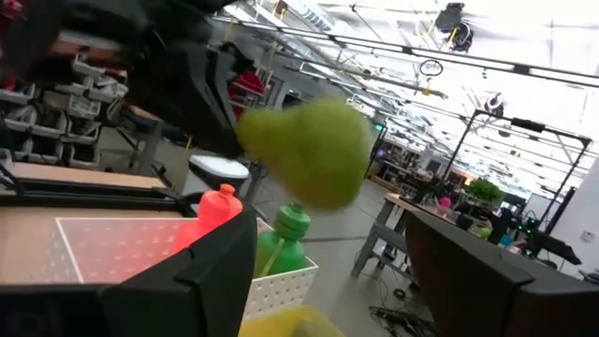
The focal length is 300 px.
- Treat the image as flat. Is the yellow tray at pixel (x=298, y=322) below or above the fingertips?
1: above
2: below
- 2: below
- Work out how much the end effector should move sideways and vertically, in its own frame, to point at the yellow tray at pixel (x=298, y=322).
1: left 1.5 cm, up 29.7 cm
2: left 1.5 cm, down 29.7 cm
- 2: left 1.5 cm, down 29.7 cm
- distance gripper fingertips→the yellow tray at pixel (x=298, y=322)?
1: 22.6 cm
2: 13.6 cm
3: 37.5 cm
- 3: 37.5 cm
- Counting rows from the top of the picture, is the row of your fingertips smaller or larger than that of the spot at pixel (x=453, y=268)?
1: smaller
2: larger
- 1: smaller
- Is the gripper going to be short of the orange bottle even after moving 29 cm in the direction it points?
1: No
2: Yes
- 1: No
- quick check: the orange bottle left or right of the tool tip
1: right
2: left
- 2: left
